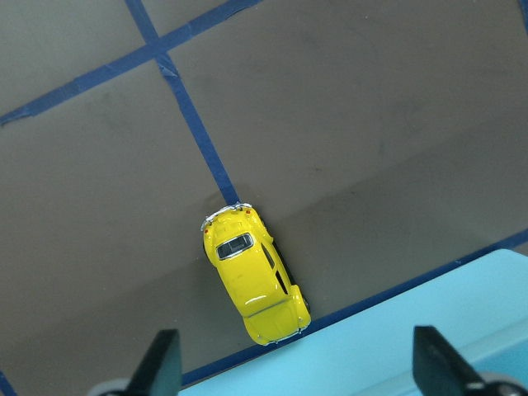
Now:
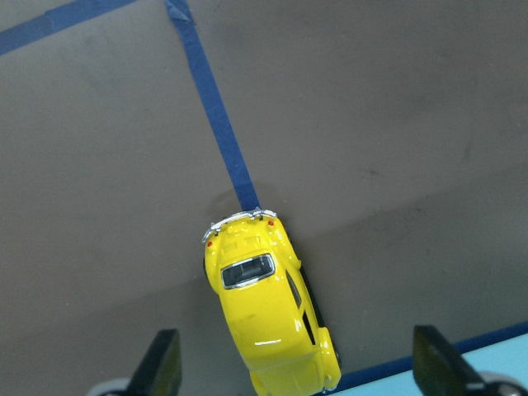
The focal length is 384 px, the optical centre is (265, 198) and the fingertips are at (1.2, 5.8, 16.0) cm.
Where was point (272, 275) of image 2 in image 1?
[251, 247]
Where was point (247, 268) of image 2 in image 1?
[233, 244]
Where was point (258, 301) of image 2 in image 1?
[244, 265]
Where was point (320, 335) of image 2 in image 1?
[292, 290]
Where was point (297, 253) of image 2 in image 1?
[269, 232]
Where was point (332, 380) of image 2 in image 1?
[304, 321]
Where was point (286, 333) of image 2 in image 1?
[265, 286]
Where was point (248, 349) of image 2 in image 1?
[240, 301]
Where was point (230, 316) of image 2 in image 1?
[225, 278]
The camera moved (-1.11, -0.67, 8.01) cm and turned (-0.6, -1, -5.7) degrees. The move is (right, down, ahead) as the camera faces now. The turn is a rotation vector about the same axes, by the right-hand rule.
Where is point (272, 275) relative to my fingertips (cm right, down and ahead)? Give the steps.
Same point in image 1: (251, 247)
Lens distortion: small
With the camera's turn undone = (251, 247) rotated by (0.6, 1, 5.7) degrees = (253, 242)
Shift in y = 242 - 275 = -33 px
Pixels from centre = 242 - 198 = 44 px
Depth = (focal length * move down - pixels from centre * move ahead) / shift = (384 * (-0.67) - 44 * 8.01) / (-33) = (-257.28 - 352.44) / (-33) = -609.72 / (-33) = 18.5 cm
Right of the camera = (x - centre x) * depth / focal length = (272 - 265) * 18.5 / 384 = 0.3 cm
Down from the camera = (y - centre y) * depth / focal length = (275 - 198) * 18.5 / 384 = 3.7 cm
Offset = (right, down, depth) - fingertips = (0.3, 3.7, 18.5) - (1.2, 5.8, 16.0) = (-0.9, -2.1, 2.5) cm
Between the fingers? no
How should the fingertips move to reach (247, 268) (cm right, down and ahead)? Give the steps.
Same point in image 1: (233, 244)
Lens distortion: small
With the camera's turn undone = (233, 244) rotated by (0.6, 1, 5.7) degrees = (236, 237)
Shift in y = 237 - 268 = -31 px
Pixels from centre = 237 - 198 = 39 px
Depth = (focal length * move down - pixels from centre * move ahead) / shift = (384 * (-0.67) - 39 * 8.01) / (-31) = (-257.28 - 312.39) / (-31) = -569.67 / (-31) = 18.4 cm
Right of the camera = (x - centre x) * depth / focal length = (247 - 265) * 18.4 / 384 = -0.9 cm
Down from the camera = (y - centre y) * depth / focal length = (268 - 198) * 18.4 / 384 = 3.4 cm
Offset = (right, down, depth) - fingertips = (-0.9, 3.4, 18.4) - (1.2, 5.8, 16.0) = (-2.1, -2.4, 2.4) cm
Between the fingers? no
